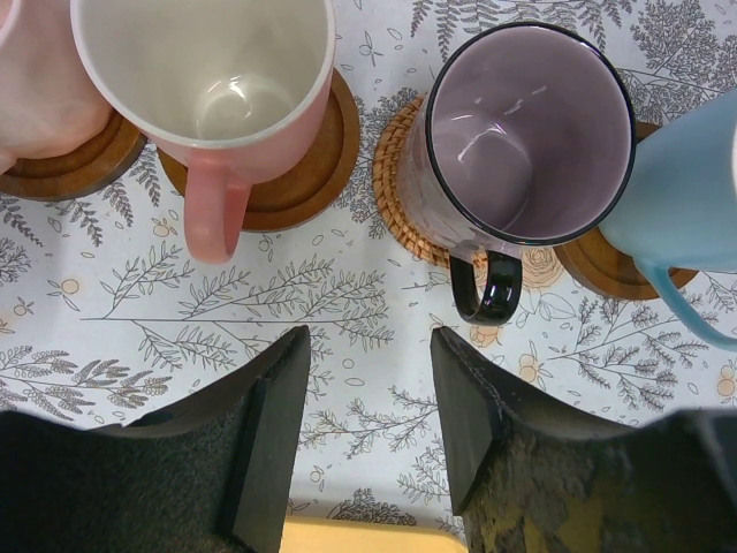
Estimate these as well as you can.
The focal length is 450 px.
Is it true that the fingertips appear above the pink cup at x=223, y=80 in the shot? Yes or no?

No

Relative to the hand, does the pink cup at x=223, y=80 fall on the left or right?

left

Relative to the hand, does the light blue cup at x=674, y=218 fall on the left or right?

right

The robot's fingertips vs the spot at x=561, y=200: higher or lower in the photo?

Lower

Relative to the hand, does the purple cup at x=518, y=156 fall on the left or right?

right

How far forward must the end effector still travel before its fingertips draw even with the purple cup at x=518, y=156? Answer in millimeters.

140

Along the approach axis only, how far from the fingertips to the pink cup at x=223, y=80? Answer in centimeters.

15.2

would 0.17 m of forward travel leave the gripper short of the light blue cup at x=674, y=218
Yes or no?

No

